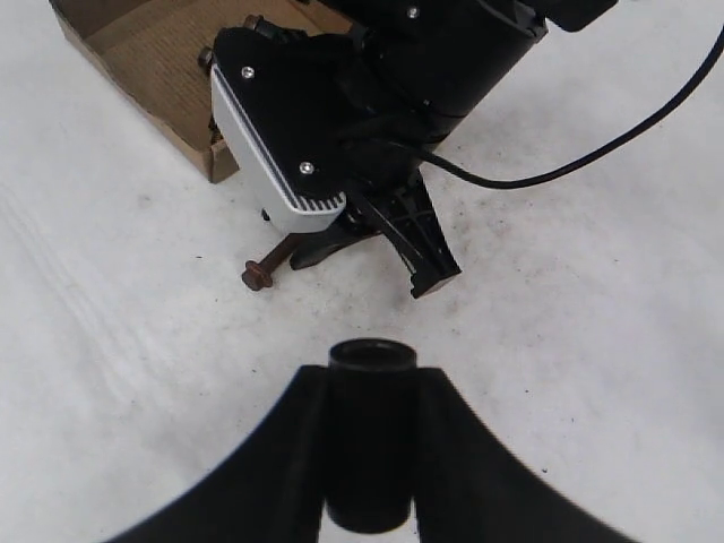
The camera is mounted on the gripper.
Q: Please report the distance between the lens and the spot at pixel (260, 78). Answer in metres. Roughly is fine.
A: 0.20 metres
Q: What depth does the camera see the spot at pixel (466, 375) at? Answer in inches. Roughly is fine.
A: 13 inches
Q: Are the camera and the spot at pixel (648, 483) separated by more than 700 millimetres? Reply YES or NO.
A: NO
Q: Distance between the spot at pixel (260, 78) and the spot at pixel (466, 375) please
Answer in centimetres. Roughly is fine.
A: 22 centimetres
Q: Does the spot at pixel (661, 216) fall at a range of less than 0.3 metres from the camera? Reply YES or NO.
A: NO
